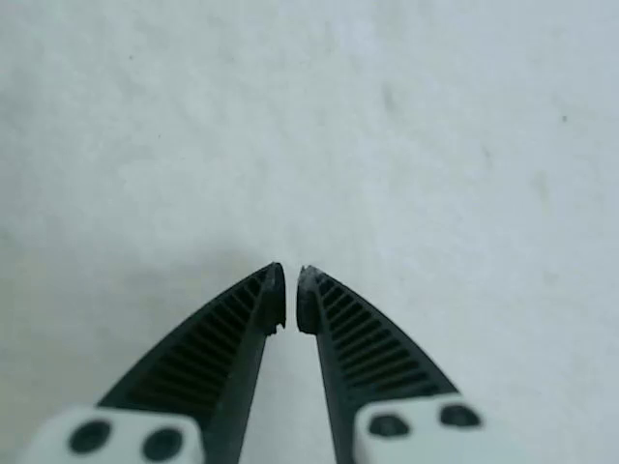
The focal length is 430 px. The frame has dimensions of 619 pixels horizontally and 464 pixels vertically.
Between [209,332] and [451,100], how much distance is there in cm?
15.0

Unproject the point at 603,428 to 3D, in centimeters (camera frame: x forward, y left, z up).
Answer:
(18.8, -12.3, -8.5)

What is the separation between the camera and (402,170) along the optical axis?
0.18 metres

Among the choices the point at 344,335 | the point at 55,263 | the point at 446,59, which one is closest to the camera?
the point at 344,335

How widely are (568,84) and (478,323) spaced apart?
0.12m

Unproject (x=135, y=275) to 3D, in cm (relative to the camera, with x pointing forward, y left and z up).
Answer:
(15.6, 6.6, -1.6)

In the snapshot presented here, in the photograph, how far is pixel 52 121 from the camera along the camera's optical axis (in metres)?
0.16

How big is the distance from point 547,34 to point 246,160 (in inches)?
6.33

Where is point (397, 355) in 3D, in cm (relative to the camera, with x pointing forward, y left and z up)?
(9.6, -1.7, -2.7)

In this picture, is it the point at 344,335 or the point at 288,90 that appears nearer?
the point at 344,335

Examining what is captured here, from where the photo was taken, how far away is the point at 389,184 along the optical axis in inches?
7.20

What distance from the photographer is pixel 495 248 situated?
18.9cm

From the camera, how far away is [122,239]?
157 mm

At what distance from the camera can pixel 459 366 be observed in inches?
7.01

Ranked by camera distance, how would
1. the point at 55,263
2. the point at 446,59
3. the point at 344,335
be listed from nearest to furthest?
the point at 344,335, the point at 55,263, the point at 446,59

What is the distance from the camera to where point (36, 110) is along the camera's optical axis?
0.517 ft

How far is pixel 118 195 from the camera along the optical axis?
15.9 centimetres

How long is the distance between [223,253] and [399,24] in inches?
5.04

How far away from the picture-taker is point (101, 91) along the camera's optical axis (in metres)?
0.16

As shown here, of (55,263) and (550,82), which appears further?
(550,82)

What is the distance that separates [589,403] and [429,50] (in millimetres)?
170

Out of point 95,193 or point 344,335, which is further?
point 95,193

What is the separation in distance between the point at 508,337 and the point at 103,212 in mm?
168
